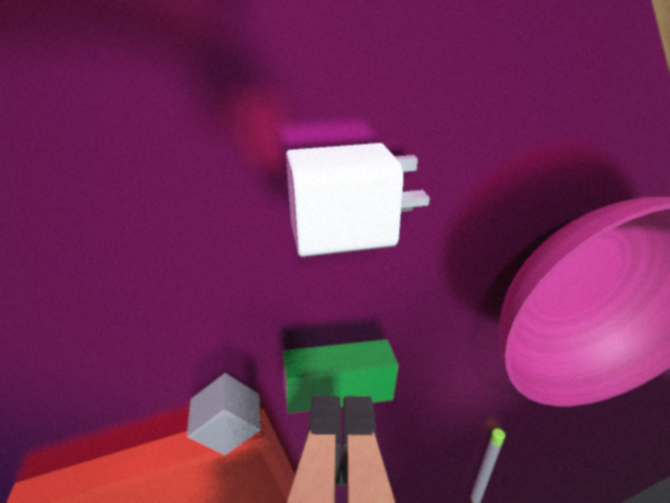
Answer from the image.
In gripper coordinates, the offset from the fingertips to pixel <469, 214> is 7.2 cm to the right, 5.2 cm up and 11.0 cm forward.
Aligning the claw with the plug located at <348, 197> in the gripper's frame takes 0.2 cm to the right and 7.1 cm up.
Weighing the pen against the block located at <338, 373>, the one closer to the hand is the block.
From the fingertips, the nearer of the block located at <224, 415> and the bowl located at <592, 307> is the block.
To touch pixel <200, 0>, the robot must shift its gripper 5.6 cm to the left, 14.7 cm up and 5.4 cm forward.
